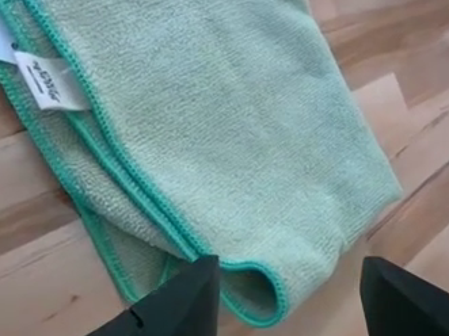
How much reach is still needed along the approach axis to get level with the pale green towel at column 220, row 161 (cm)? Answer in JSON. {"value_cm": 12.7}
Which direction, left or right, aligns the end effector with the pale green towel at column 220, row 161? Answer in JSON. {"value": "left"}
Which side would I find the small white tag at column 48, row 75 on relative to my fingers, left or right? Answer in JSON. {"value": "left"}
